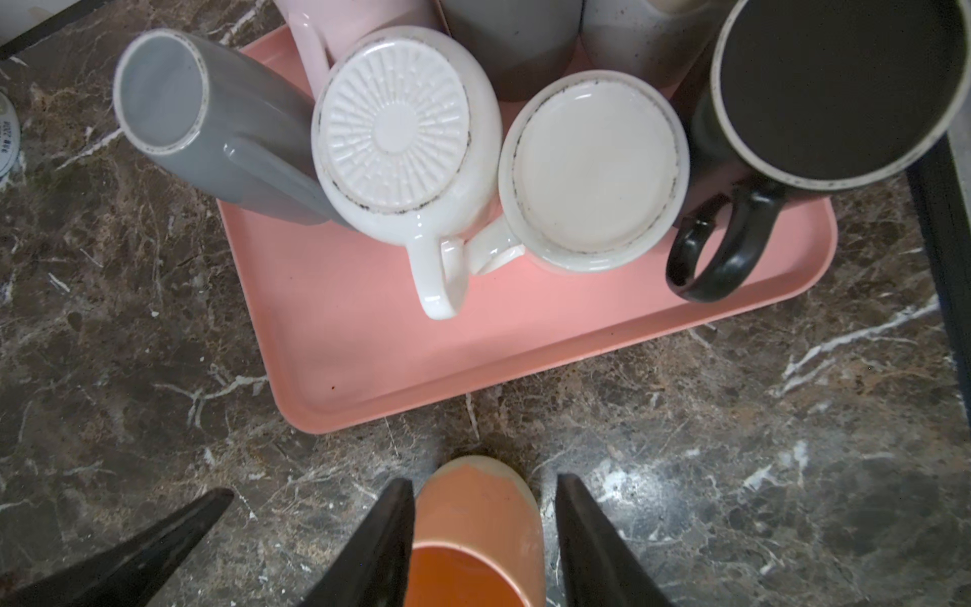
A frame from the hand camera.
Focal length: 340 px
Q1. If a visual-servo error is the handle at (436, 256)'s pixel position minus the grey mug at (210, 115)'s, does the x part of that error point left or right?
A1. Right.

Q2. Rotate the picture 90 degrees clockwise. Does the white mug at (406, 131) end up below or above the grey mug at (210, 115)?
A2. Below.

